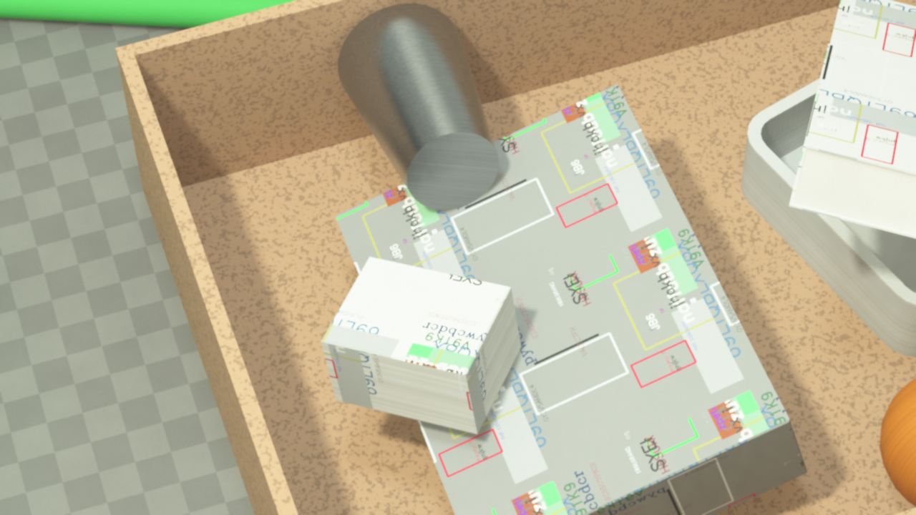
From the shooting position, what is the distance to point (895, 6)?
1248 millimetres

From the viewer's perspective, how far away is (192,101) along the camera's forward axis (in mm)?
1283

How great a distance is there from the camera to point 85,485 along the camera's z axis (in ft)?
4.015

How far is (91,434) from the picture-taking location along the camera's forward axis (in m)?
1.242

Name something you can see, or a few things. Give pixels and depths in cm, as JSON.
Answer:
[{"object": "cup", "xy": [421, 103], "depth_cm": 121.8}]

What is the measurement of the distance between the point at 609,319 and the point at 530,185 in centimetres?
9.4

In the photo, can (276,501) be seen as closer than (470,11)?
Yes

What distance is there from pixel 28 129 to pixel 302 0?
0.674 feet

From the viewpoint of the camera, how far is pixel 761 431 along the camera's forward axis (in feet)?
3.677

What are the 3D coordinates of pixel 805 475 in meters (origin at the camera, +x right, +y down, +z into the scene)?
(0.178, 0.112, 1.218)

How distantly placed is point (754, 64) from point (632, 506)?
13.89 inches

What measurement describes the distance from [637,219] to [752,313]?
0.115 m

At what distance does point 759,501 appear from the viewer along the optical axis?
1209mm

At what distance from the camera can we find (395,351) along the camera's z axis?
1128mm

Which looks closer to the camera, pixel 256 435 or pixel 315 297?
pixel 256 435

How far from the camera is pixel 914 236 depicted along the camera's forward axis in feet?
3.698

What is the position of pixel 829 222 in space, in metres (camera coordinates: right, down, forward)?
(0.196, -0.018, 1.256)

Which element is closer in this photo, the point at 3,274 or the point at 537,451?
the point at 537,451
